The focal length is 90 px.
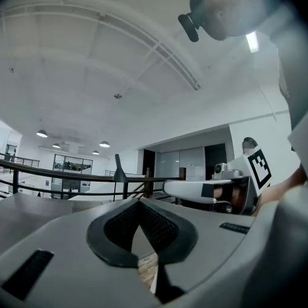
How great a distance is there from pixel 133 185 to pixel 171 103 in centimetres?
313.7

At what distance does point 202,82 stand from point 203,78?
0.114 m

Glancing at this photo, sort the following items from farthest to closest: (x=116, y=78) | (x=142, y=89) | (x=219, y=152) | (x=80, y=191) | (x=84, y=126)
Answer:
1. (x=80, y=191)
2. (x=84, y=126)
3. (x=219, y=152)
4. (x=142, y=89)
5. (x=116, y=78)

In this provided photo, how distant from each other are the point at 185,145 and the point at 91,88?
182.01 inches

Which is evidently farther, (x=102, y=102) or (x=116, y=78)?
(x=102, y=102)

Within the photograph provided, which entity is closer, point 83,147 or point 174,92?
point 174,92

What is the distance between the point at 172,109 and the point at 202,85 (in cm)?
115.9

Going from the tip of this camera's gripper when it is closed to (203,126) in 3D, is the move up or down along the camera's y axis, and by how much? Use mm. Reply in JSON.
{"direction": "up", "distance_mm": 733}

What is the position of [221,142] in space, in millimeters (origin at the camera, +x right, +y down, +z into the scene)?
(2768, -448, 3344)

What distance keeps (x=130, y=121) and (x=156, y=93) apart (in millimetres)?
2154

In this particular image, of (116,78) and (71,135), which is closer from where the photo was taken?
(116,78)

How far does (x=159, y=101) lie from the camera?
2925 millimetres

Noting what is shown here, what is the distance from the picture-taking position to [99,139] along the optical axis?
5870 mm

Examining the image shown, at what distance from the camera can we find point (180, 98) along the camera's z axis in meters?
2.698

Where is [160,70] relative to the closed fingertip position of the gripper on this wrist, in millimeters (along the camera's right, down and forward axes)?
(246, -2241, 1806)

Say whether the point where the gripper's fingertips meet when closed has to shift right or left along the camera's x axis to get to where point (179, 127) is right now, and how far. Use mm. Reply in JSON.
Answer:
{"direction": "right", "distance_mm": 783}

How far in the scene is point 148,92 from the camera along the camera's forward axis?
2.558 meters

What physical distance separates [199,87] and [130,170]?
4.617 m

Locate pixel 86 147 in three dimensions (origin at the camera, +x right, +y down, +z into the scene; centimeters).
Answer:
(-503.5, -49.0, 567.3)

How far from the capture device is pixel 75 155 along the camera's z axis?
5.280 metres

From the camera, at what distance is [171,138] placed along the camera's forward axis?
2.807 m

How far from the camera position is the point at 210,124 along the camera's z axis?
2.024m

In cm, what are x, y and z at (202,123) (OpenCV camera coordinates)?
(123.5, -76.8, 218.2)

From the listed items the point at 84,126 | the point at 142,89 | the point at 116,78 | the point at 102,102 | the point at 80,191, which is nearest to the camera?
the point at 116,78

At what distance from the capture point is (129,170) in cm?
477.0

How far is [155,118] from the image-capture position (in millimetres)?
3448

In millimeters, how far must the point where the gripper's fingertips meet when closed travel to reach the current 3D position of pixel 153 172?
5168
